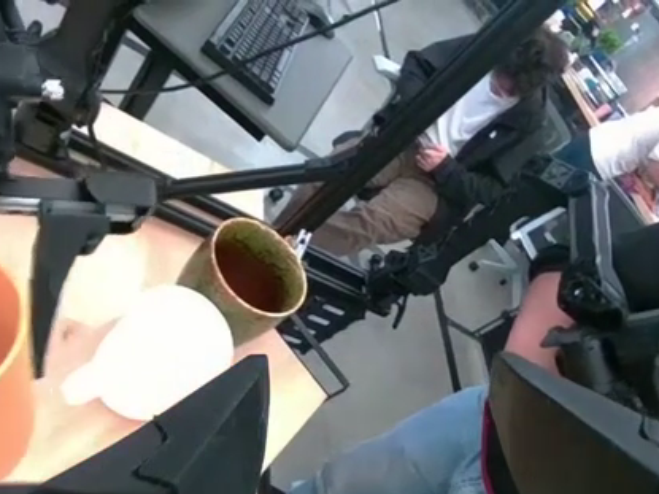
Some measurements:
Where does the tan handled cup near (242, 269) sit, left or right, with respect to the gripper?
left
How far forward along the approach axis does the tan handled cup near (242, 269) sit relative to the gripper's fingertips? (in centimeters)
38.9 cm
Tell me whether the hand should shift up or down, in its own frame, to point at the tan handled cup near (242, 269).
down
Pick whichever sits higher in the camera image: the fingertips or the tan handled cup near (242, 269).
the tan handled cup near (242, 269)
